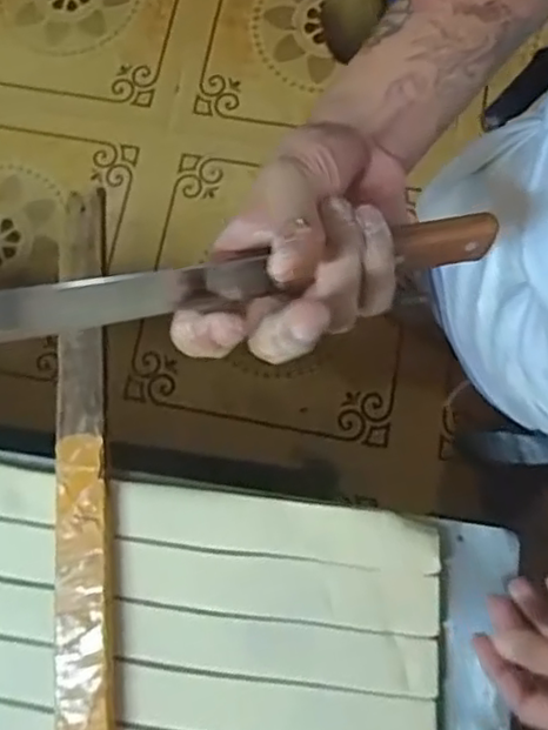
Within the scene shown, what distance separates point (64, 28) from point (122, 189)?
0.384 meters

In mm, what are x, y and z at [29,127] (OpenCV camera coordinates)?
(-501, -488, 1455)

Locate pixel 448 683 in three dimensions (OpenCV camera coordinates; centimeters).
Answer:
(12.4, 21.8, 57.3)

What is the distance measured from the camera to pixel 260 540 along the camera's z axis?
0.576m

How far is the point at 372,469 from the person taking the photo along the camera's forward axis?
1.364 m

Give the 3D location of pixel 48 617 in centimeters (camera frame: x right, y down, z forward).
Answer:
(-16.3, 17.7, 58.6)

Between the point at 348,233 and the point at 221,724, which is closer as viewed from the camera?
the point at 348,233

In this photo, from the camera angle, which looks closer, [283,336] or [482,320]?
[283,336]

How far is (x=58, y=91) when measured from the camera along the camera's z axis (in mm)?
1459

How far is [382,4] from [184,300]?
1232mm

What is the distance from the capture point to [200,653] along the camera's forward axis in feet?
1.894

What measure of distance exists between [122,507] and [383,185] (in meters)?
0.343

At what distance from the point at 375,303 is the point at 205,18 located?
132.1cm

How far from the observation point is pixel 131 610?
0.584 meters

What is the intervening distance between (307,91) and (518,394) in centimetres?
107.4

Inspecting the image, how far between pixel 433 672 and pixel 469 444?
0.190 m

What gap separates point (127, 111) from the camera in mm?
1440

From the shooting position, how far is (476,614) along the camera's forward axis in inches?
22.60

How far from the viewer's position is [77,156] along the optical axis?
1.444 m

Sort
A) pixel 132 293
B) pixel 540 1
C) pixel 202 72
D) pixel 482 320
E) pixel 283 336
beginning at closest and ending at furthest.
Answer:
pixel 283 336, pixel 132 293, pixel 540 1, pixel 482 320, pixel 202 72

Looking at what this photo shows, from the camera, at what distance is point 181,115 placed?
1430 millimetres

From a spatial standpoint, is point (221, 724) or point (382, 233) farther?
point (221, 724)

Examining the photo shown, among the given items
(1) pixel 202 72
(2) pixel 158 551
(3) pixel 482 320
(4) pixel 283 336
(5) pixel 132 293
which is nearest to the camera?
(4) pixel 283 336
